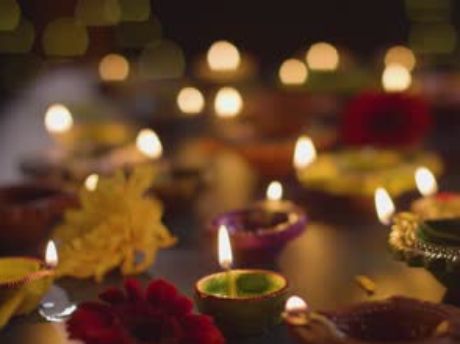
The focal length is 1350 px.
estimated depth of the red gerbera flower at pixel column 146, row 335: 57.3 cm
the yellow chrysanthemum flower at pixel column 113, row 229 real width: 7.0 cm
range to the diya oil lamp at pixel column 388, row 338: 57.1 cm
